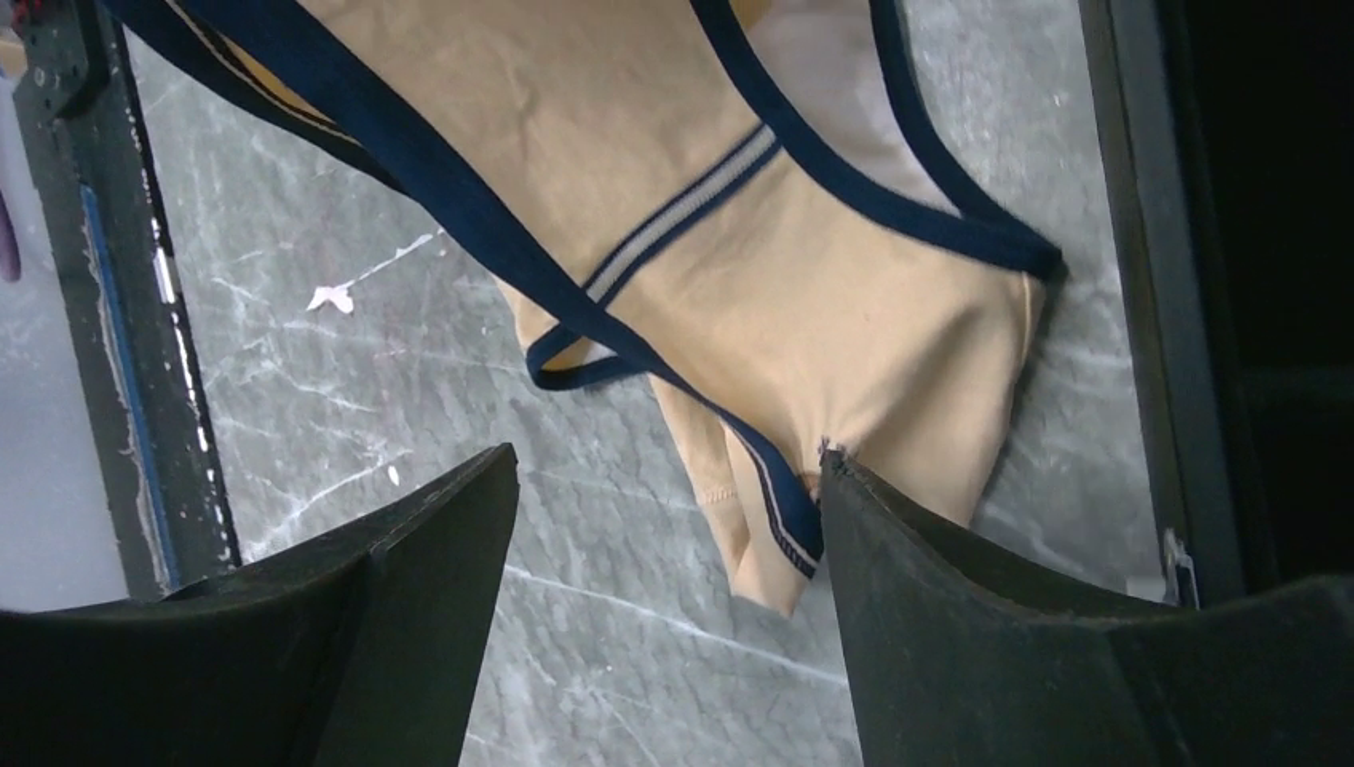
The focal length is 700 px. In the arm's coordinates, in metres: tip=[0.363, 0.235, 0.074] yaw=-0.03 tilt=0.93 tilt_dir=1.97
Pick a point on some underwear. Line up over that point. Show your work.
Underwear: pixel (674, 155)
Going straight down, the gripper lands at: (727, 447)
Gap right in the image ~ -0.014 m
Gap up in the image ~ 0.075 m
Image right, in the arm's axes = (cos(yaw), sin(yaw)) = (cos(-0.03), sin(-0.03)) = (1.000, -0.030)
Image up, in the arm's axes = (-sin(yaw), cos(yaw)) = (0.030, 1.000)
Move = gap right * image right + gap up * image up = -0.014 * (1.000, -0.030) + 0.075 * (0.030, 1.000) = (-0.012, 0.075) m
Target = tip + move = (0.363, 0.235) + (-0.012, 0.075) = (0.351, 0.310) m
Length of the move = sqrt((-0.012)**2 + 0.075**2) = 0.076 m
Already lined up (within 0.02 m)? 0.076 >= 0.02, so no
